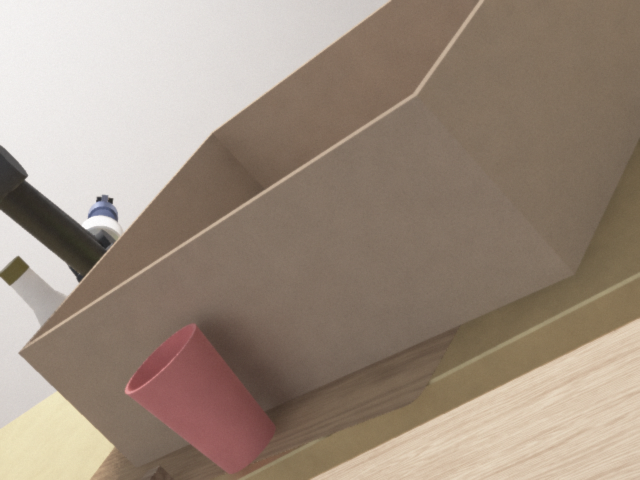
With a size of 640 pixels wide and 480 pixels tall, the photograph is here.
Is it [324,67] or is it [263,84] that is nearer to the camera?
[324,67]

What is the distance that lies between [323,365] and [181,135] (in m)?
3.768

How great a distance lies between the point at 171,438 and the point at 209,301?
0.725 ft

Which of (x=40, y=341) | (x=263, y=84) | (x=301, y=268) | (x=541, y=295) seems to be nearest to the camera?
(x=541, y=295)

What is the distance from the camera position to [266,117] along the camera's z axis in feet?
4.907

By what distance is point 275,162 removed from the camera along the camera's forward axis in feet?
5.035

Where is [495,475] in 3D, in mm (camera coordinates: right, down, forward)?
(374, 502, 2769)

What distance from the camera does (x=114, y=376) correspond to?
1246 millimetres

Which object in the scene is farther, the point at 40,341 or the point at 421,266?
the point at 40,341

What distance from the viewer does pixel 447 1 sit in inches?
50.71

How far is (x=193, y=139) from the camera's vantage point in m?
4.813

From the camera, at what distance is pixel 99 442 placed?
5.037 ft

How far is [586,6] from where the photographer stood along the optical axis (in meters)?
1.043

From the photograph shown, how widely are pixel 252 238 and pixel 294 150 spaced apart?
0.487 metres

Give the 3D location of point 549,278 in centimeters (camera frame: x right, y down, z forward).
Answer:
(16.3, 2.7, 92.1)

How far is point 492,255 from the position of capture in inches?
36.65

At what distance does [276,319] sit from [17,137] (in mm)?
3609
